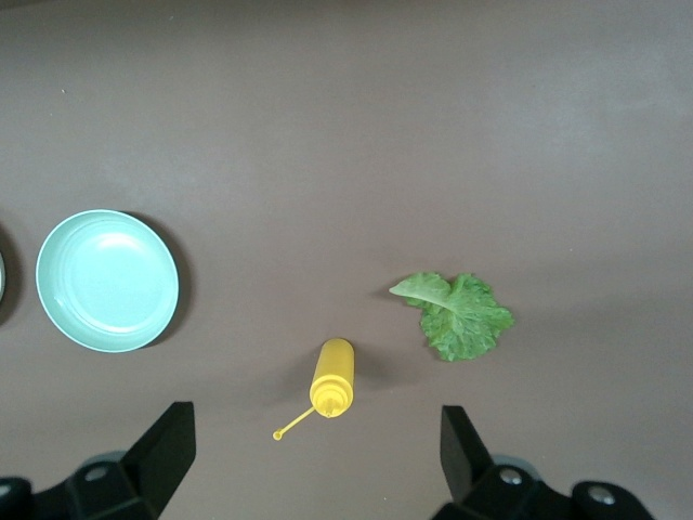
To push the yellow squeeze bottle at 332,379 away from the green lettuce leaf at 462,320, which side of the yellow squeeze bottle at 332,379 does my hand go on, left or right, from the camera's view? right
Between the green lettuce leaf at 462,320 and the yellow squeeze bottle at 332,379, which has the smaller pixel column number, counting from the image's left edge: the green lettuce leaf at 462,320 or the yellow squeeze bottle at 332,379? the yellow squeeze bottle
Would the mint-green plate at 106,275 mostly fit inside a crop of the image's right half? no
